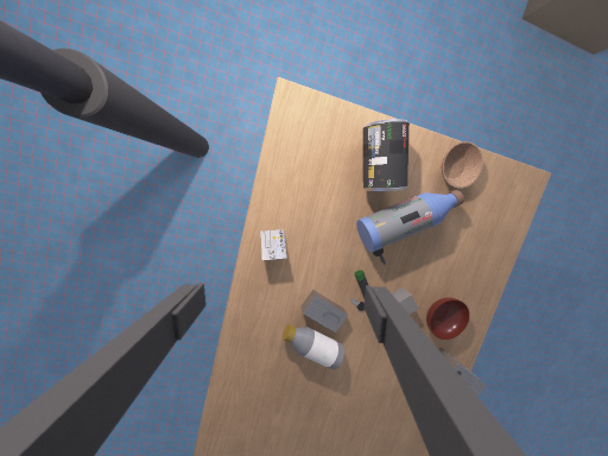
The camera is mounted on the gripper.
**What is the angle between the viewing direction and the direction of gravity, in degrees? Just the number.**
14

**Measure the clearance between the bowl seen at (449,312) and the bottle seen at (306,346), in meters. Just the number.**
0.186

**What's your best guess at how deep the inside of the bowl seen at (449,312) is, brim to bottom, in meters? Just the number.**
0.032

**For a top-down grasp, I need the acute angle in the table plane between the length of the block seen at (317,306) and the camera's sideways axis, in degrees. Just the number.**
36

